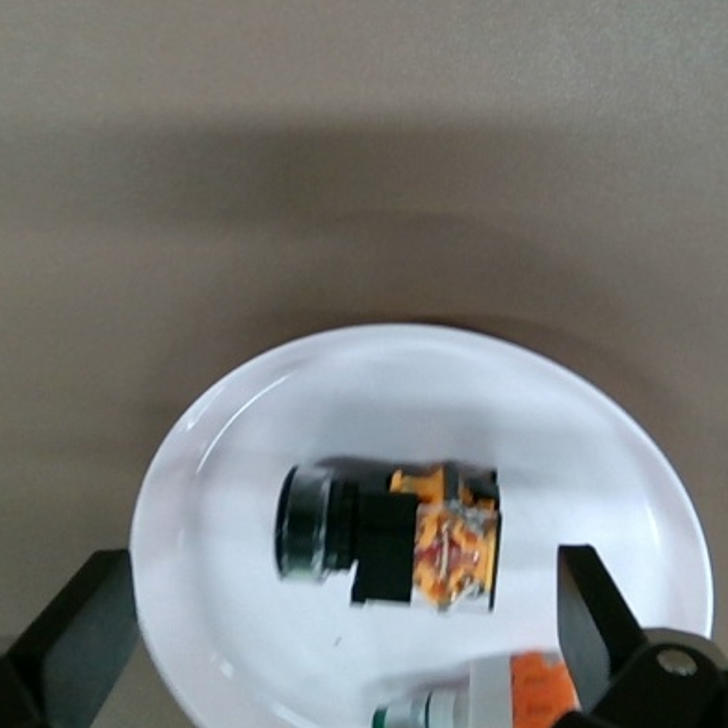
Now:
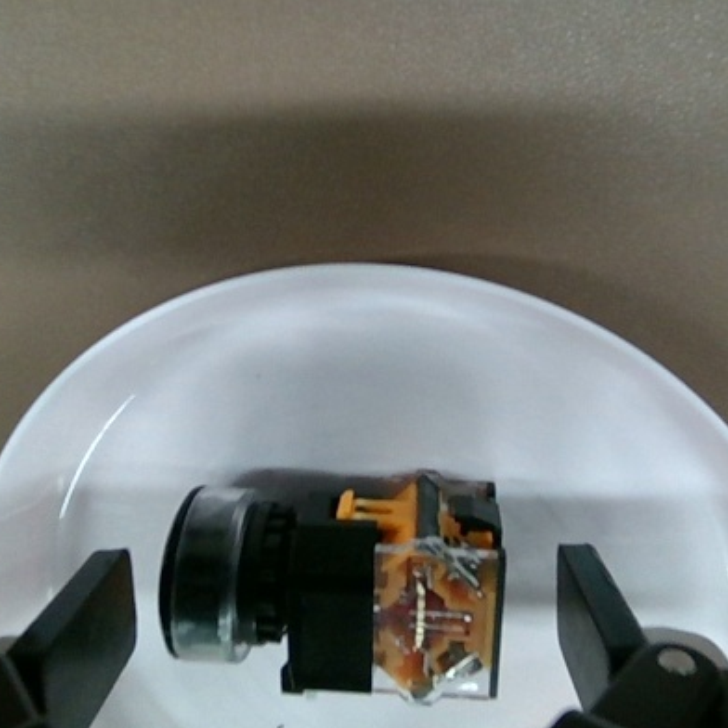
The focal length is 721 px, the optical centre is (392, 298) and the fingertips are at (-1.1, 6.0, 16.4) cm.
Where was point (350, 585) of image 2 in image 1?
[398, 534]
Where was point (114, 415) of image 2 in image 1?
[236, 412]
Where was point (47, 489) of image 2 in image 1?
[189, 459]
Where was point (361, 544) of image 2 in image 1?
[407, 507]
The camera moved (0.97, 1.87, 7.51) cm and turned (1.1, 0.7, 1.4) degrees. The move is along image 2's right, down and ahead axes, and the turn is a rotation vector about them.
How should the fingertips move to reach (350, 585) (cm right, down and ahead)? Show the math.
Same point in image 1: (398, 534)
Lens distortion: small
Corrected for the turn = (398, 534) rotated by (-1.1, -0.7, -1.4) degrees = (395, 549)
Disparity in x = 395 - 350 = 45 px
Pixels from centre = 395 - 392 = 3 px
Depth = (focal length · move right - pixels from centre · move ahead) / disparity = (721 · 0.97 - 3 · 7.51) / 45 = (699.37 - 22.53) / 45 = 676.84 / 45 = 15.0 cm
Right of the camera = (x - centre x) · depth / focal length = (350 - 392) · 15.0 / 721 = -0.9 cm
Down from the camera = (y - centre y) · depth / focal length = (585 - 298) · 15.0 / 721 = 6.0 cm
From the fingertips = (right, down, depth) - fingertips = (-0.9, 6.0, 15.0) - (-1.1, 6.0, 16.4) = (0.2, 0.0, -1.4) cm
If I closed now, would that point be between the fingertips? yes
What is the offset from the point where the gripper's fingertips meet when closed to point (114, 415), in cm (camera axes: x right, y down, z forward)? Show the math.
Same point in image 1: (236, 412)
Lens distortion: small
Corrected for the turn = (236, 412) rotated by (-1.1, -0.7, -1.4) degrees = (229, 430)
Disparity in x = 229 - 114 = 115 px
Pixels from centre = 229 - 392 = -163 px
Depth = (focal length · move right - pixels from centre · move ahead) / disparity = (721 · 0.97 - (-163) · 7.51) / 115 = (699.37 - (-1224.13)) / 115 = 1923.5 / 115 = 16.7 cm
Right of the camera = (x - centre x) · depth / focal length = (114 - 392) · 16.7 / 721 = -6.4 cm
Down from the camera = (y - centre y) · depth / focal length = (415 - 298) · 16.7 / 721 = 2.7 cm
From the fingertips = (right, down, depth) - fingertips = (-6.4, 2.7, 16.7) - (-1.1, 6.0, 16.4) = (-5.3, -3.3, 0.3) cm
If I closed now, would that point be between the fingertips? no
